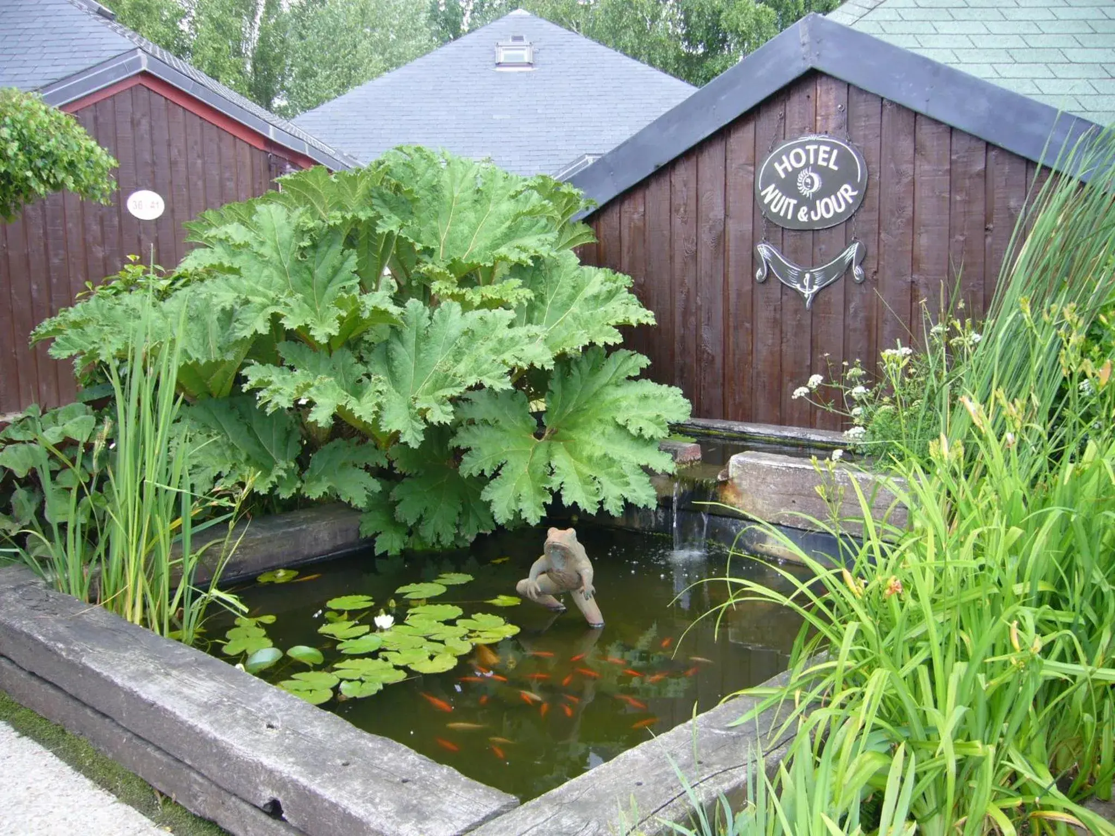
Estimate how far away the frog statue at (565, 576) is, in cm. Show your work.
Endpoints: (550, 528), (602, 626)
Physical span ≈ 36.8 cm
Span in the image = √((602 − 550)² + (626 − 528)²) = 111 px
Focal length ≈ 980 px
Distance from the camera = focal length × physical span / span in the image = 980 × 36.8 / 111 = 324.9 cm
